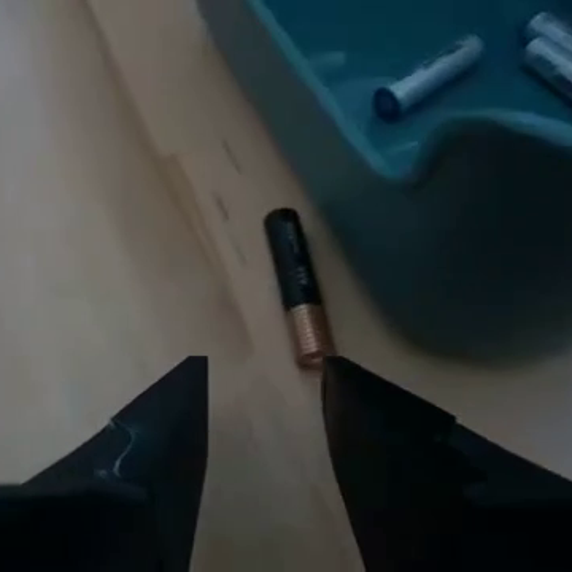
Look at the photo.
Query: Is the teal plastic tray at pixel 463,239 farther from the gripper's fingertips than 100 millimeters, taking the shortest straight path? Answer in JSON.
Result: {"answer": false}
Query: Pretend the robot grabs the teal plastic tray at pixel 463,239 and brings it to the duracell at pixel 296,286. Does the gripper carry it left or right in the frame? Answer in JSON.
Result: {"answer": "left"}
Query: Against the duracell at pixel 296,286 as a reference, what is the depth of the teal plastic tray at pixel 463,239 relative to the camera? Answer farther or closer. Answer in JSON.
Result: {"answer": "closer"}
